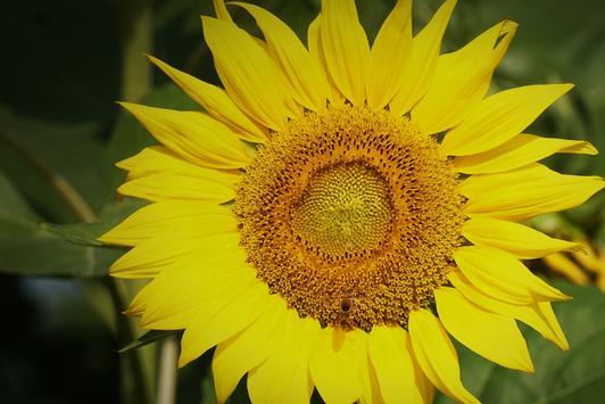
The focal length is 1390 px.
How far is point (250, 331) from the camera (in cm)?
65.5
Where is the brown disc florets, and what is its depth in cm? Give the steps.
Location: (351, 217)
Endpoints: (254, 161), (447, 272)
Apparent span = sqrt((447 - 254)^2 + (272 - 161)^2) = 223 px
Real span ≈ 11.1 cm
Distance from the camera = focal length * real span / apparent span = 1390 * 11.1 / 223 = 69.2 cm
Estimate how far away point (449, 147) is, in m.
0.670
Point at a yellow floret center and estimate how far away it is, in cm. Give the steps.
Location: (344, 212)
Endpoints: (304, 244), (383, 180)
Apparent span = sqrt((383 - 304)^2 + (244 - 180)^2) = 102 px
Real span ≈ 5.2 cm
Distance from the camera = focal length * real span / apparent span = 1390 * 5.2 / 102 = 70.9 cm
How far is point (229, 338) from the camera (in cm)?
65.0
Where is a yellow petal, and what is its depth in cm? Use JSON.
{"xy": [527, 192], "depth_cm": 65.8}
